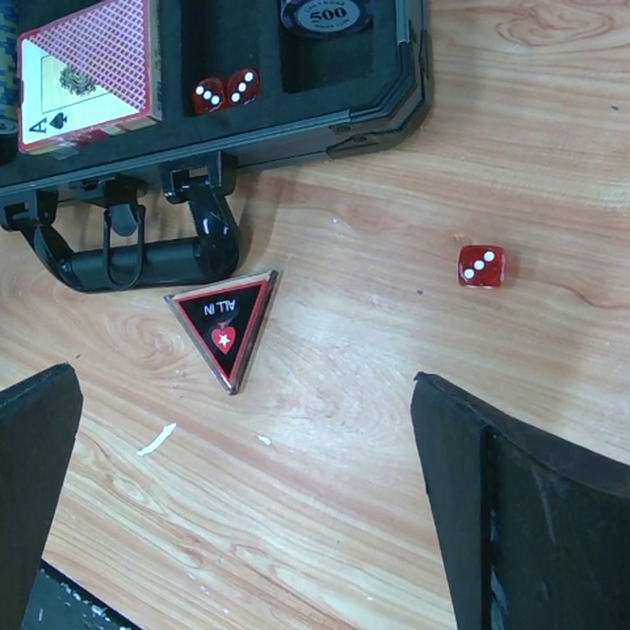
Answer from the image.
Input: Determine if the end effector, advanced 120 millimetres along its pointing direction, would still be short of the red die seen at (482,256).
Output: No
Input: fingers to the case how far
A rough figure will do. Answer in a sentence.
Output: Measured from the fingertips, the case is 137 millimetres away.
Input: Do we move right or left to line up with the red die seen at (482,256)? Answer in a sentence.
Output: With the gripper as reference, the red die seen at (482,256) sits to the right.
